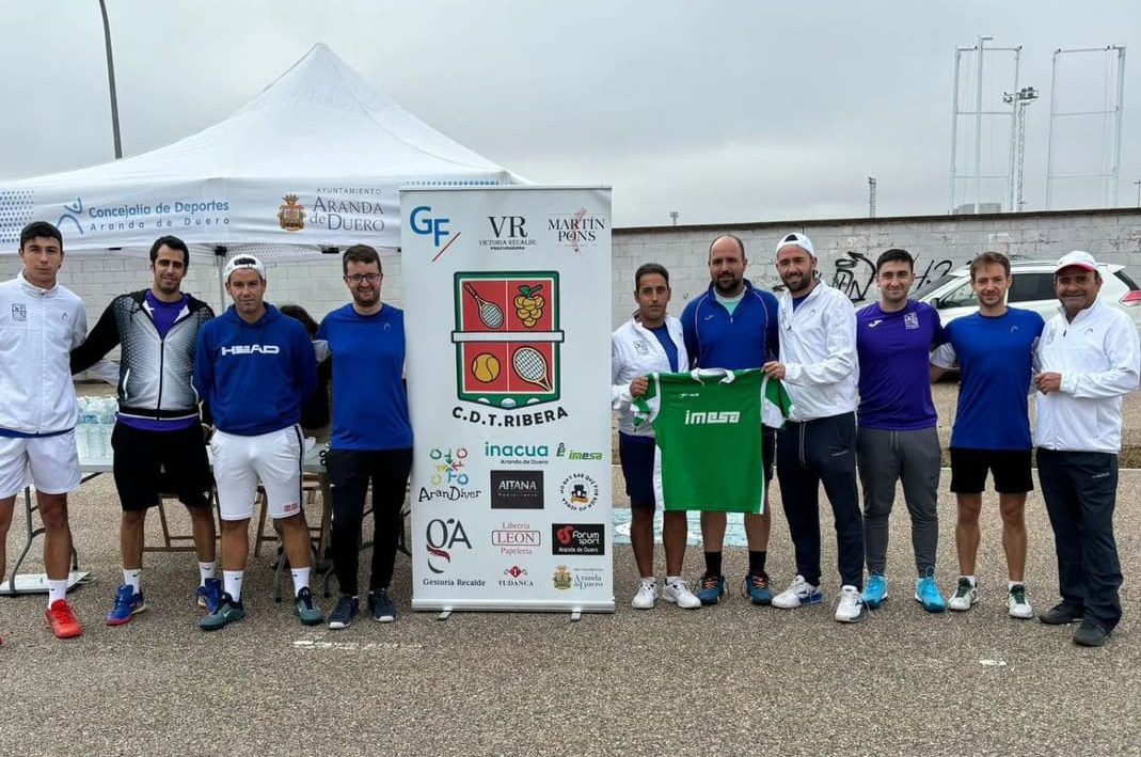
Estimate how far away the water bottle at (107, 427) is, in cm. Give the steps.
Edge pixels: (107, 396), (108, 456)
Actual size ≈ 36.6 cm
Apparent size = √((108 - 107)² + (456 - 396)²) = 60 px
Focal length ≈ 820 px
Distance = focal length · actual size / apparent size = 820 · 36.6 / 60 = 500.2 cm
